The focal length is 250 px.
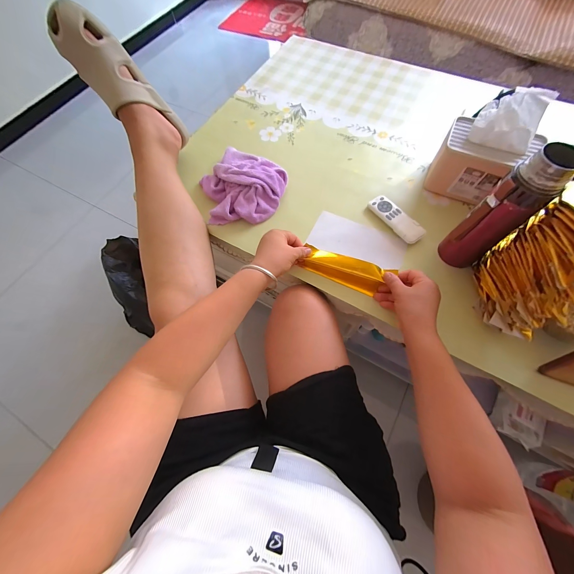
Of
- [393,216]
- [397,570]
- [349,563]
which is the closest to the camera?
[349,563]

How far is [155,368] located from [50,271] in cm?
122.6

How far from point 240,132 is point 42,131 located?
5.565 feet

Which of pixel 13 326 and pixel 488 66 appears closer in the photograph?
pixel 488 66

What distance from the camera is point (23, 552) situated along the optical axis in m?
0.156

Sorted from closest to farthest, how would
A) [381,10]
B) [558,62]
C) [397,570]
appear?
[397,570]
[558,62]
[381,10]

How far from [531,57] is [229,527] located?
153.9 centimetres

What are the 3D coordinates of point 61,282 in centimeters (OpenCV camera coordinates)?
(-102.6, -1.9, 112.7)

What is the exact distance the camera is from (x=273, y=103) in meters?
0.701

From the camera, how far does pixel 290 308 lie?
0.461 m

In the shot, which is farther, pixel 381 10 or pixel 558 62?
pixel 381 10

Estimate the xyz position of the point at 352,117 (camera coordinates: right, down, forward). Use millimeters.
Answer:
(176, -453, 662)

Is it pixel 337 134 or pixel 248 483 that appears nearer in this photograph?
pixel 248 483

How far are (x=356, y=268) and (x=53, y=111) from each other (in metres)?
2.205

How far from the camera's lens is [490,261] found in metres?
0.415

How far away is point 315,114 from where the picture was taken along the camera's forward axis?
67.4 cm

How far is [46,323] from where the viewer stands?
1.113m

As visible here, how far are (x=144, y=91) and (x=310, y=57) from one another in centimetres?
55.9

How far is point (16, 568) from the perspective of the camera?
0.493 feet

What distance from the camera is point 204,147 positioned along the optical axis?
624 millimetres

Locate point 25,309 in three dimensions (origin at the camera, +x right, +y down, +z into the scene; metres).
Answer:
(-1.119, 0.096, 1.062)

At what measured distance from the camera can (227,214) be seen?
0.517 metres

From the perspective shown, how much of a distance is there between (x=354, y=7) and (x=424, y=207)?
1109 millimetres
